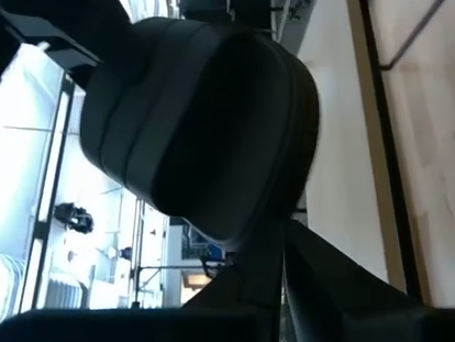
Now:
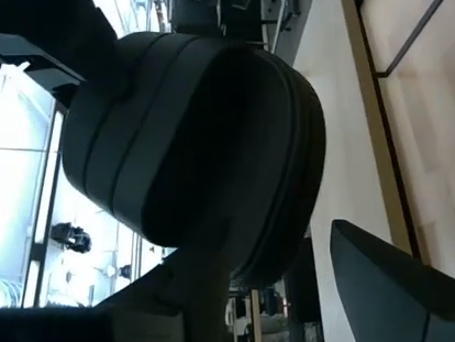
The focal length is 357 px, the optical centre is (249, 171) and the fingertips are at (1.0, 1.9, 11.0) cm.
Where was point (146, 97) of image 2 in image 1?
[157, 82]
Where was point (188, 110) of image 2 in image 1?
[194, 95]
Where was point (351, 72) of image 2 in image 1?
[350, 65]
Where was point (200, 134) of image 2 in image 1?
[205, 118]
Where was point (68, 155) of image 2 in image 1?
[86, 131]
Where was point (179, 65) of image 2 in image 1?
[190, 50]
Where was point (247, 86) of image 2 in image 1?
[249, 76]
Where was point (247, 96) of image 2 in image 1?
[248, 85]
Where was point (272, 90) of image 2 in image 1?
[272, 76]
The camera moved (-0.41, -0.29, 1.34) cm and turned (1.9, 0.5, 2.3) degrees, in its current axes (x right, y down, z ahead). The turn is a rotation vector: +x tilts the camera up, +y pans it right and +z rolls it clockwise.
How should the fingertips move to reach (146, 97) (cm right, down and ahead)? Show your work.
Match in image 1: (157, 82)
Lens distortion: small
Corrected for the turn = (157, 82) rotated by (-1.9, -0.5, -2.3) degrees = (151, 98)
Disparity in x = 151 − 146 = 5 px, too small to triangulate
Estimated depth ≈ 16.7 cm
Right of the camera = (x − centre x) × depth ÷ focal length = (146 − 249) × 16.7 ÷ 357 = -4.8 cm
Down from the camera = (y − centre y) × depth ÷ focal length = (97 − 171) × 16.7 ÷ 357 = -3.5 cm
Offset = (right, down, depth) − fingertips = (-4.8, -3.5, 16.7) − (1.0, 1.9, 11.0) = (-5.8, -5.4, 5.7) cm
Between the fingers? no
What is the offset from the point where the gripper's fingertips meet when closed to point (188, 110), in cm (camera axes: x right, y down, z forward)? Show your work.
Match in image 1: (194, 95)
Lens distortion: small
Corrected for the turn = (194, 95) rotated by (-1.9, -0.5, -2.3) degrees = (188, 110)
Disparity in x = 188 − 188 = 0 px, too small to triangulate
Estimated depth ≈ 15.2 cm
Right of the camera = (x − centre x) × depth ÷ focal length = (188 − 249) × 15.2 ÷ 357 = -2.6 cm
Down from the camera = (y − centre y) × depth ÷ focal length = (110 − 171) × 15.2 ÷ 357 = -2.6 cm
Offset = (right, down, depth) − fingertips = (-2.6, -2.6, 15.2) − (1.0, 1.9, 11.0) = (-3.6, -4.5, 4.2) cm
Between the fingers? no
